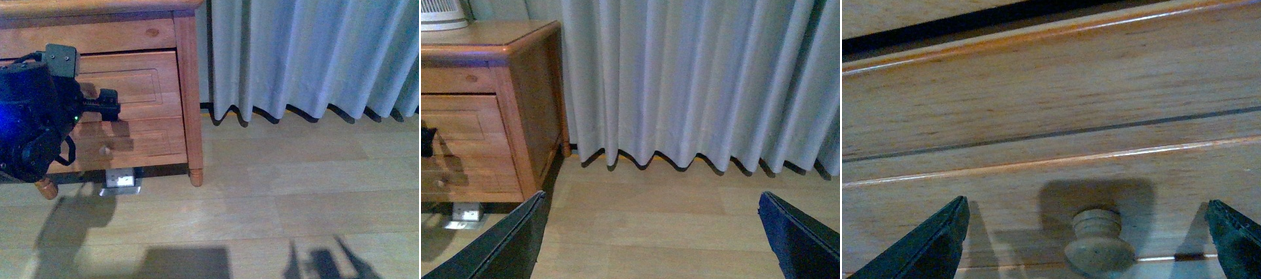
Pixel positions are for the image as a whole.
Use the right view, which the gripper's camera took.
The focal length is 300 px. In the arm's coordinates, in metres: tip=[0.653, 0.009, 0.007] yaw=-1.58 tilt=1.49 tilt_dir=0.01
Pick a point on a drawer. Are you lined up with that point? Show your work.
Drawer: at (1060, 90)
Spot straight below the gripper: (1086, 209)
Error right in the picture ≈ 0.000 m
Error up in the picture ≈ -0.001 m
Picture right, in the arm's axes = (cos(yaw), sin(yaw)) = (cos(-1.58), sin(-1.58)) = (-0.009, -1.000)
Picture up, in the arm's axes = (-sin(yaw), cos(yaw)) = (1.000, -0.009)
Move = error right · picture right + error up · picture up = 0.000 · (-0.009, -1.000) + (-0.001) · (1.000, -0.009) = (-0.001, 0.000) m
New position = tip + move = (0.653, 0.009) + (-0.001, 0.000) = (0.652, 0.009) m
Distance to move = √((-0.001)² + 0.000²) = 0.001 m
Lined up (within 0.02 m)? 0.001 < 0.02, so yes
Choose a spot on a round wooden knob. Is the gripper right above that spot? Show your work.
Round wooden knob: at (1099, 241)
Spot straight below the gripper: (1086, 209)
Error right in the picture ≈ 0.003 m
Error up in the picture ≈ -0.007 m
Picture right, in the arm's axes = (cos(yaw), sin(yaw)) = (cos(-1.58), sin(-1.58)) = (-0.009, -1.000)
Picture up, in the arm's axes = (-sin(yaw), cos(yaw)) = (1.000, -0.009)
Move = error right · picture right + error up · picture up = 0.003 · (-0.009, -1.000) + (-0.007) · (1.000, -0.009) = (-0.007, -0.003) m
New position = tip + move = (0.653, 0.009) + (-0.007, -0.003) = (0.646, 0.006) m
Distance to move = √((-0.007)² + (-0.003)²) = 0.008 m
Lined up (within 0.02 m)? 0.008 < 0.02, so yes
